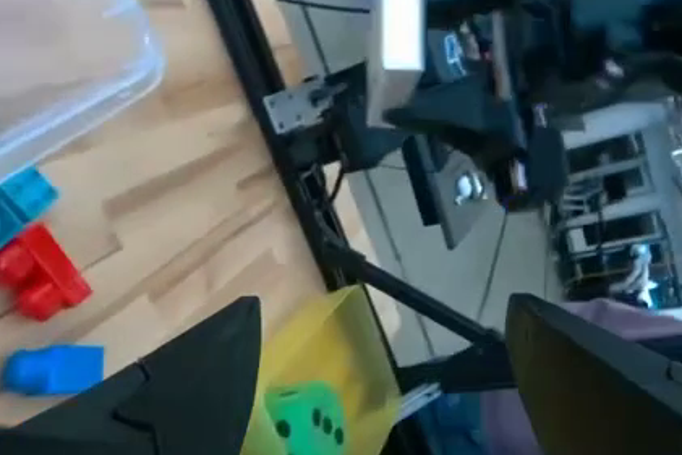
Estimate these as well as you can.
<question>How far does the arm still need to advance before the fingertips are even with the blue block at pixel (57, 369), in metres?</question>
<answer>I'd say 0.197m.</answer>
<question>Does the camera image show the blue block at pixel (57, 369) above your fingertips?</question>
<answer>No.</answer>
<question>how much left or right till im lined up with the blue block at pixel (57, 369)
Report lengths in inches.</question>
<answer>About 7.9in left, I think.</answer>
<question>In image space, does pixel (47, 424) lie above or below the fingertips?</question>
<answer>In the photo, pixel (47, 424) is below the fingertips.</answer>
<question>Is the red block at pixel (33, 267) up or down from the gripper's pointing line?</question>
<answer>Shift down.</answer>
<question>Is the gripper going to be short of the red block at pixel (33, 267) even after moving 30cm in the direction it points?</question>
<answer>No</answer>
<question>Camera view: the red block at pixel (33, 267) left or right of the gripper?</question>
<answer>Easy: left.</answer>
